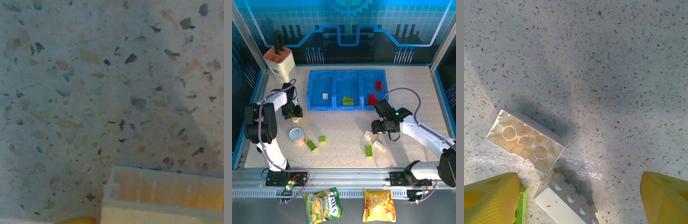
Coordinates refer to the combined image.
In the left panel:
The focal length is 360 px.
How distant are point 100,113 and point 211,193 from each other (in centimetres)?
3.3

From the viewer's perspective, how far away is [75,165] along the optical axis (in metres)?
0.094

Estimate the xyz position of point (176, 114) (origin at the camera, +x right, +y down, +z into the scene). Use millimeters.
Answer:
(15, 1, 85)

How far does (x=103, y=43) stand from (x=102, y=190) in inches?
1.55

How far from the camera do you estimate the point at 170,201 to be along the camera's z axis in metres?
0.083

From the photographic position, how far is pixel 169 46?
7.9cm

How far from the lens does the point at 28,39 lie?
0.272ft

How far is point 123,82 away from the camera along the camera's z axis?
0.084 m

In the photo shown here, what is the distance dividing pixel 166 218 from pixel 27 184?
0.131ft

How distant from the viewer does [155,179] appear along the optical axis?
0.089 metres

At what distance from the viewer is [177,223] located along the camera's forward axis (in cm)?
7.8

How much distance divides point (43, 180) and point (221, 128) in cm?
4.8

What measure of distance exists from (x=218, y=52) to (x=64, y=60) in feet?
0.115

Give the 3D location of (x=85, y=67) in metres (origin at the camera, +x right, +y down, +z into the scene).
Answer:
(-0.006, -0.010, 0.083)

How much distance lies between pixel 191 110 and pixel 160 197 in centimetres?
2.2

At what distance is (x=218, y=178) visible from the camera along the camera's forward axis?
0.089 m

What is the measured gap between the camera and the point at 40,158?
95mm

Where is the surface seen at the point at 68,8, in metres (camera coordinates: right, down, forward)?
(-0.009, -0.022, 0.079)
